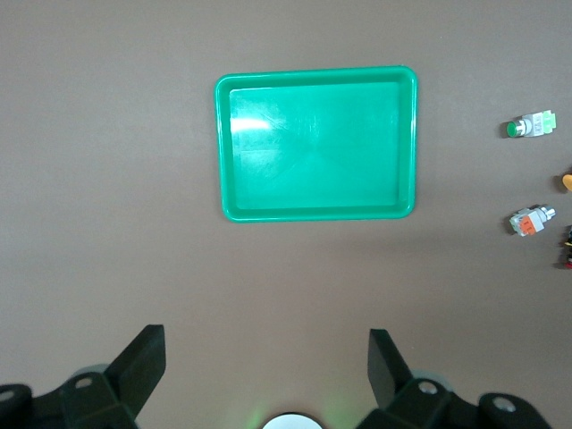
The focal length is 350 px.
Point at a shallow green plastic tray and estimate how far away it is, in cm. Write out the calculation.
Location: (316, 143)
Endpoints: (219, 148), (414, 141)
Size in the image = √((414 - 219)² + (148 - 141)²) = 195 px
True size ≈ 33.5 cm
Depth = focal length × true size / size in the image = 350 × 33.5 / 195 = 60.1 cm
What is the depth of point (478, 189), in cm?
61.6
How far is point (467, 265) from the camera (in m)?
0.644
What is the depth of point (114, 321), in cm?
69.4
